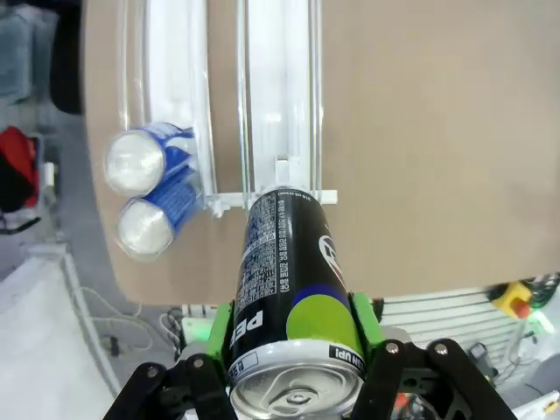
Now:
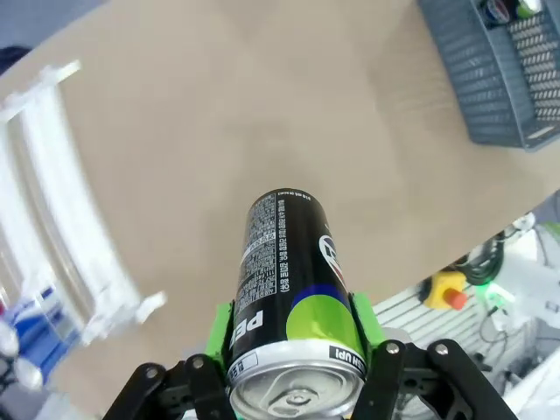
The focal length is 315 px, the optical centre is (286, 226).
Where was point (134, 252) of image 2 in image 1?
[327, 135]
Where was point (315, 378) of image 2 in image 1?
moved
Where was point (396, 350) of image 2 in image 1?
on the gripper
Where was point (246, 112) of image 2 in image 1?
[484, 66]
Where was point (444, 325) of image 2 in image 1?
[490, 330]
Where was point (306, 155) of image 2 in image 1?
[509, 130]
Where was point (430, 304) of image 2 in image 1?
[499, 307]
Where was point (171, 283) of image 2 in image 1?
[349, 187]
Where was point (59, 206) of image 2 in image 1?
[258, 44]
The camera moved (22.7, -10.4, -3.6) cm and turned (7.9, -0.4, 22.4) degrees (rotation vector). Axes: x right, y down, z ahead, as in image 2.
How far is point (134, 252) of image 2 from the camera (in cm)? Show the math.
In image 1: (327, 135)
Lens distortion: too large to triangulate
Depth by eye ~ 40.5 cm
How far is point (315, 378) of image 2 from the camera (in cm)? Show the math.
In image 1: it moved, so can't triangulate
Depth by eye ~ 10.1 cm
